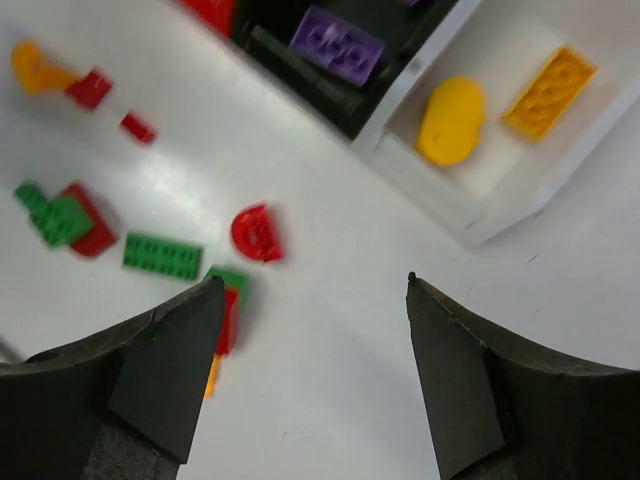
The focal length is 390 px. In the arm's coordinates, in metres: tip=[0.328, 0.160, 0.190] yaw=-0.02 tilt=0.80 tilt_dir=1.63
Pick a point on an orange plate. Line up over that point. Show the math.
Orange plate: pixel (549, 92)
Where the gripper would land: (340, 243)
Error right in the picture ≈ 0.157 m
Error up in the picture ≈ 0.116 m
Picture right, in the arm's axes = (cos(yaw), sin(yaw)) = (cos(-0.02), sin(-0.02)) = (1.000, -0.020)
Picture up, in the arm's axes = (-sin(yaw), cos(yaw)) = (0.020, 1.000)
Move = error right × picture right + error up × picture up = 0.157 × (1.000, -0.020) + 0.116 × (0.020, 1.000) = (0.159, 0.113) m
New position = tip + move = (0.328, 0.160) + (0.159, 0.113) = (0.487, 0.273) m
Length of the move = √(0.159² + 0.113²) = 0.195 m
Lined up to begin with (within 0.02 m)? 0.195 ≥ 0.02, so no
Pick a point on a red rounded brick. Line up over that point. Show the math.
Red rounded brick: pixel (256, 233)
Where the gripper would land: (340, 243)
Error right in the picture ≈ -0.067 m
Error up in the picture ≈ 0.009 m
Picture right, in the arm's axes = (cos(yaw), sin(yaw)) = (cos(-0.02), sin(-0.02)) = (1.000, -0.020)
Picture up, in the arm's axes = (-sin(yaw), cos(yaw)) = (0.020, 1.000)
Move = error right × picture right + error up × picture up = -0.067 × (1.000, -0.020) + 0.009 × (0.020, 1.000) = (-0.067, 0.010) m
New position = tip + move = (0.328, 0.160) + (-0.067, 0.010) = (0.261, 0.170) m
Length of the move = √((-0.067)² + 0.010²) = 0.068 m
Lined up to begin with (within 0.02 m)? 0.068 ≥ 0.02, so no
